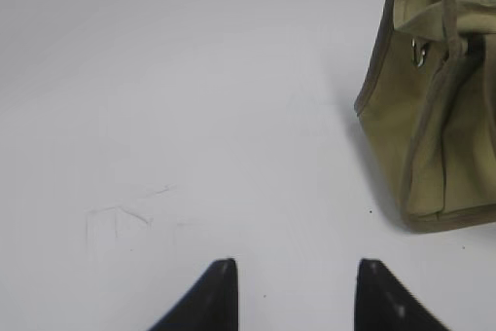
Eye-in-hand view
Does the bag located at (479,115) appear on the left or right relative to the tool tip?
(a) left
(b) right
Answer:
(b) right
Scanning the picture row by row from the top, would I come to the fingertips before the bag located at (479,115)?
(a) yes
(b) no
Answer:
(b) no
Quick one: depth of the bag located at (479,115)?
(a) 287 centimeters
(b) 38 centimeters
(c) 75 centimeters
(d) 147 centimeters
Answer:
(b) 38 centimeters
